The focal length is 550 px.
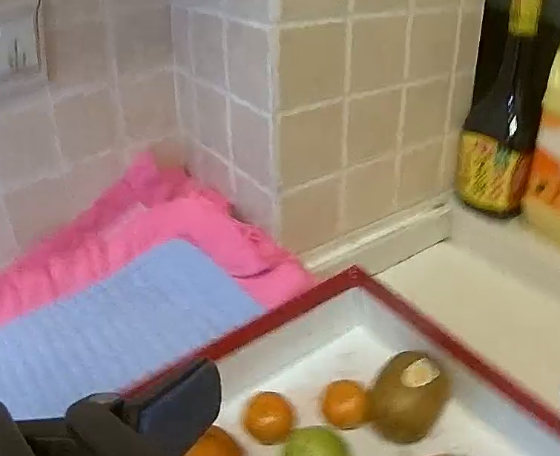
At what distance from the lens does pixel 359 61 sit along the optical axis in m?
0.482

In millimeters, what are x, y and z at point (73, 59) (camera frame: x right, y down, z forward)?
(-217, -168, 521)

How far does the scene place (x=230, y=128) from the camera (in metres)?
0.532

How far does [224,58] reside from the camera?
49.9 cm

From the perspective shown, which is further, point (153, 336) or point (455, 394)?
point (153, 336)

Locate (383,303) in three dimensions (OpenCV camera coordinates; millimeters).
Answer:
(81, 60, 433)

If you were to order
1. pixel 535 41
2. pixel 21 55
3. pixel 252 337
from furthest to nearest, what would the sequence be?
1. pixel 535 41
2. pixel 21 55
3. pixel 252 337

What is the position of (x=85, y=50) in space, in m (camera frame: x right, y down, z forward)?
(-0.206, -0.178, 0.525)

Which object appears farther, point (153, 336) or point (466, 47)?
point (466, 47)

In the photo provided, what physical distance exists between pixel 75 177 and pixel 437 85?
405mm

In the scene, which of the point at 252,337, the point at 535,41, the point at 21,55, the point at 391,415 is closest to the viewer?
the point at 391,415

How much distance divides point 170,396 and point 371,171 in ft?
1.555

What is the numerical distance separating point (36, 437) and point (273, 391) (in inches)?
14.41

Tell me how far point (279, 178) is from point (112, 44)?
235 millimetres

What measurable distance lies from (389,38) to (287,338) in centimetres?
28.6

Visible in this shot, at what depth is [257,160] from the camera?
1.668 feet

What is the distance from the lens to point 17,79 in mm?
490

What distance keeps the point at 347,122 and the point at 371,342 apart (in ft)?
0.665

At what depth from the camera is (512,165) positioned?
1.860ft

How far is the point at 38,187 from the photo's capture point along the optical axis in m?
0.558

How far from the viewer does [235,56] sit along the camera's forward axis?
479 mm

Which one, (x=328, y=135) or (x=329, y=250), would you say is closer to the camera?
(x=328, y=135)

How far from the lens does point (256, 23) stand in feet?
1.430
